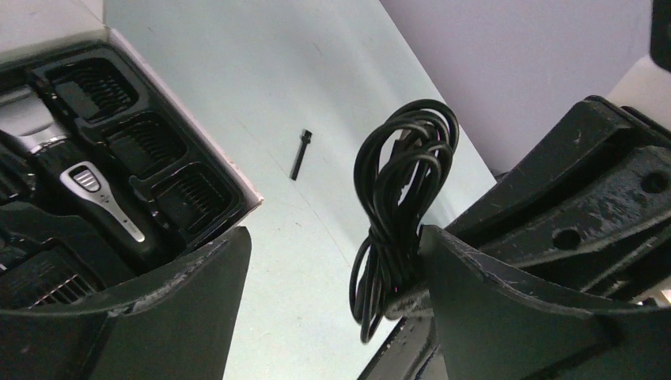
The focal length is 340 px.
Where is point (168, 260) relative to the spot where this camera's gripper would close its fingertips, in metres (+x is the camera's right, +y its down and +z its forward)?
(-0.139, 0.039, 0.131)

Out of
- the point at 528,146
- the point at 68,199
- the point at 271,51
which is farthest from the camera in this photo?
the point at 528,146

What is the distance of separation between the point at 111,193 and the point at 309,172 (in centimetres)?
23.1

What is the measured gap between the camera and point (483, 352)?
0.09 metres

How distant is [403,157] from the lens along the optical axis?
12.2 centimetres

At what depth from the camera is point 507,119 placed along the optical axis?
0.70 m

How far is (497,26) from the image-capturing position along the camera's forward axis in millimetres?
631

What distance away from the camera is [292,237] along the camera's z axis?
1.319 feet

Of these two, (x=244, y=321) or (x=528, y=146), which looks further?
(x=528, y=146)

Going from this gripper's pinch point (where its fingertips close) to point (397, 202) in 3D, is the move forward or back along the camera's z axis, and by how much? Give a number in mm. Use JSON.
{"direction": "back", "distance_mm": 20}

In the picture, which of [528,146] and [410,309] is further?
[528,146]

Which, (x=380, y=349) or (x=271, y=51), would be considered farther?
(x=271, y=51)

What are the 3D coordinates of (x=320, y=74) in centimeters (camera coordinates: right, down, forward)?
(-2.7, -17.7, 52.0)

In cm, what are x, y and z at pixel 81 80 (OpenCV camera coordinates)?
(-21.5, -9.2, 28.3)

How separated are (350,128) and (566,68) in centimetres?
41.3

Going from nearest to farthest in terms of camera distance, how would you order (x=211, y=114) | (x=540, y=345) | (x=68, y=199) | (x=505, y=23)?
1. (x=540, y=345)
2. (x=68, y=199)
3. (x=211, y=114)
4. (x=505, y=23)

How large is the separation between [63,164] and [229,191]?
12.6cm

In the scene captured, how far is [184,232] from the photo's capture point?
0.29 m

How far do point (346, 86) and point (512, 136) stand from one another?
388 mm

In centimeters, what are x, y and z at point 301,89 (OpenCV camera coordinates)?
(-5.3, -14.4, 48.7)

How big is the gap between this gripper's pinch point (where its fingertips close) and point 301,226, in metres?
0.27

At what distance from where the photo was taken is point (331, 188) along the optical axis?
45.9 cm

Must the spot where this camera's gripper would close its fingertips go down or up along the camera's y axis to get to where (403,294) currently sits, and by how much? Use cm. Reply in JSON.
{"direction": "down", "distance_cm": 2.6}

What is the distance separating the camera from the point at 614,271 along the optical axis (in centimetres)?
13.6

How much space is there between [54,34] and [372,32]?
499mm

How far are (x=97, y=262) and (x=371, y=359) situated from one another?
0.31 metres

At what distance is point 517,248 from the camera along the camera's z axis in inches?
5.36
